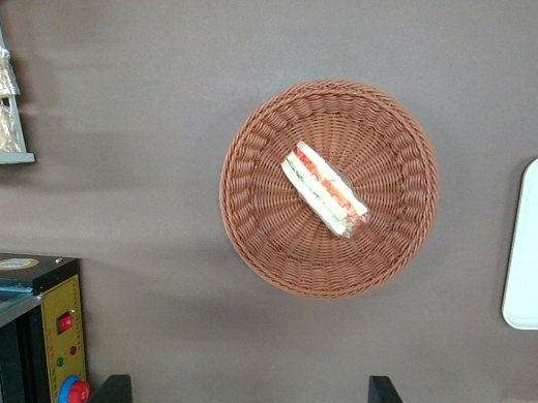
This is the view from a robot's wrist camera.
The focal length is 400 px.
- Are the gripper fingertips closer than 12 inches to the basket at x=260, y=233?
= No
